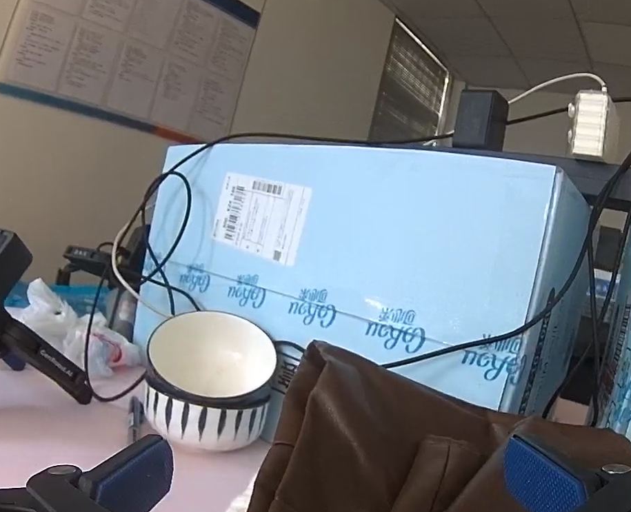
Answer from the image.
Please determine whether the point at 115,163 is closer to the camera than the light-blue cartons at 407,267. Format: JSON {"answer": false}
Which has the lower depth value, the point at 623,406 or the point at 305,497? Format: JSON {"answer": "point at 305,497"}
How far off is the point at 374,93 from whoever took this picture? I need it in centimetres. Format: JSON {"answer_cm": 332.3}
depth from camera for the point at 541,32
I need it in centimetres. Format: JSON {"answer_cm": 294.4}
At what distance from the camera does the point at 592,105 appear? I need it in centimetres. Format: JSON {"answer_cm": 36.3}
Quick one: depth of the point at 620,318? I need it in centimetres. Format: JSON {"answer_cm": 33.6}
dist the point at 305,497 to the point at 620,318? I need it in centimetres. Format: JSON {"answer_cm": 28.7}
